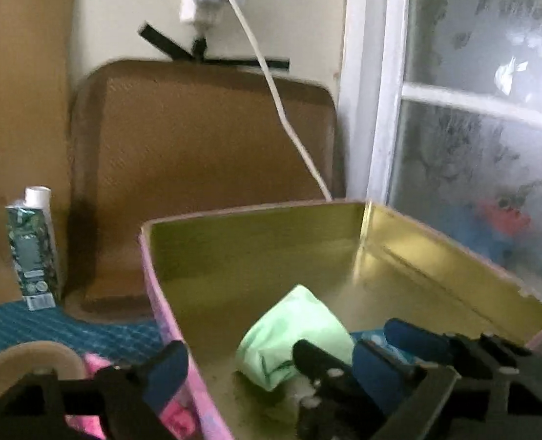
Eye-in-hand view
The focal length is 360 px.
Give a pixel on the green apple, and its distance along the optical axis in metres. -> This photo doesn't show any green apple.
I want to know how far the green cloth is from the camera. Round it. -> About 0.22 m from the camera.
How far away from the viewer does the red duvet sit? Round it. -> This photo doesn't show any red duvet.
